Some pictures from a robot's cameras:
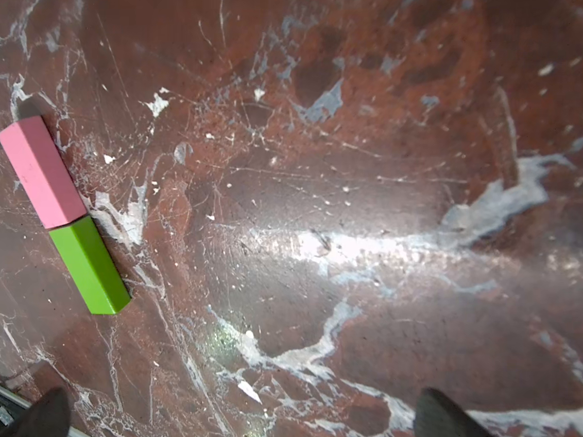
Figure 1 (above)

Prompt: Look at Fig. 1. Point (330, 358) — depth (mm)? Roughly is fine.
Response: 175 mm

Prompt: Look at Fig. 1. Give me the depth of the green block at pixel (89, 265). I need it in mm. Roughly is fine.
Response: 199 mm

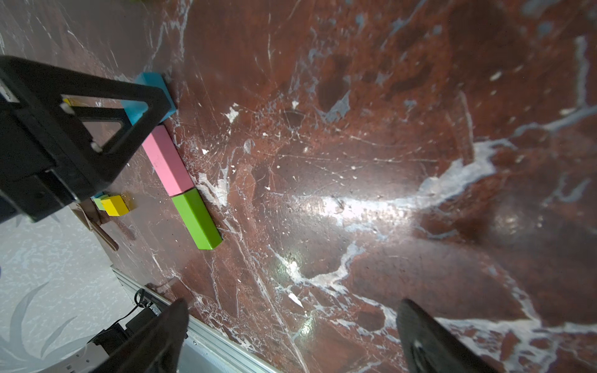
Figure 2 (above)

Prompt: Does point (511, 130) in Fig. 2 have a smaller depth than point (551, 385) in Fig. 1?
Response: yes

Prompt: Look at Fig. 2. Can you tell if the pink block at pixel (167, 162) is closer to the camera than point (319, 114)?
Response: no

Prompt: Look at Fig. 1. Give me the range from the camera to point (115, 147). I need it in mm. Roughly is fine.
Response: 170 mm

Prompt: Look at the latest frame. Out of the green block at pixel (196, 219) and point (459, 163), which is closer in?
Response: point (459, 163)

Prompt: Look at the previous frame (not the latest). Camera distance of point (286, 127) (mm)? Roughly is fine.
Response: 133 mm

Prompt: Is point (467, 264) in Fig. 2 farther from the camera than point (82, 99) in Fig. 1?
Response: no

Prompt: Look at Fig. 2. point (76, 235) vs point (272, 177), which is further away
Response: point (76, 235)

